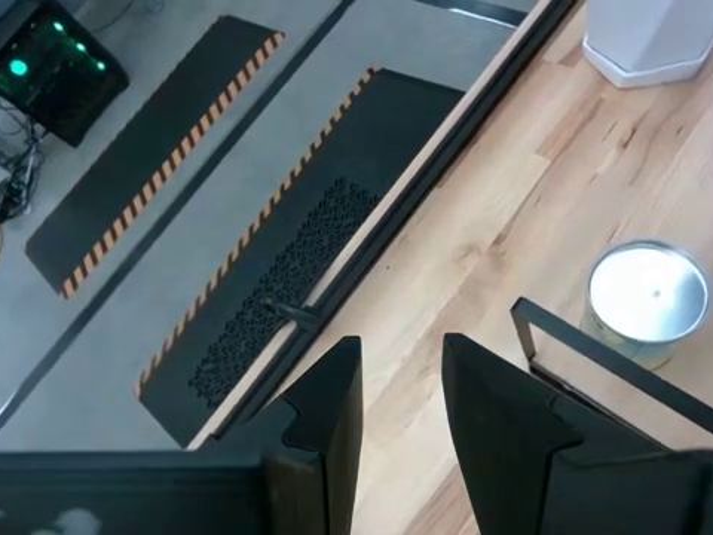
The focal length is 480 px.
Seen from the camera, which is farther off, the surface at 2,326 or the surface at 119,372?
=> surface at 2,326
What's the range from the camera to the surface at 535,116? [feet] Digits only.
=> 1.8
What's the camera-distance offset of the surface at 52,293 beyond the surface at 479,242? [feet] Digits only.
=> 5.3
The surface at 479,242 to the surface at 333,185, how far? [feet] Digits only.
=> 1.7
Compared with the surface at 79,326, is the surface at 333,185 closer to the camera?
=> Yep.
